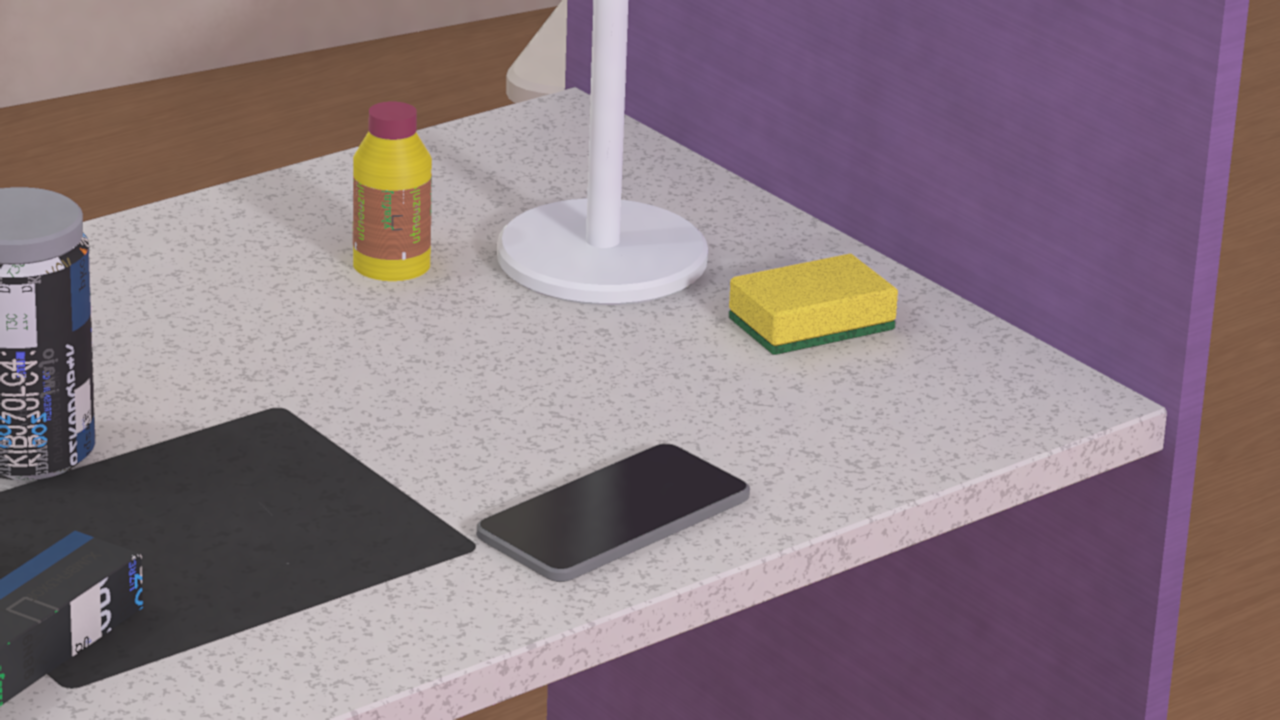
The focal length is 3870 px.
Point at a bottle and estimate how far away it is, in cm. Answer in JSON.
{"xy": [392, 197], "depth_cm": 242.1}
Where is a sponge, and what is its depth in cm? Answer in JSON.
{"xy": [812, 304], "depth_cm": 237.4}
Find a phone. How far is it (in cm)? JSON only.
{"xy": [612, 512], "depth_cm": 217.7}
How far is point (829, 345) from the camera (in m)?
2.390
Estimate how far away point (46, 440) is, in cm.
218.7
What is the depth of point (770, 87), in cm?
255.6
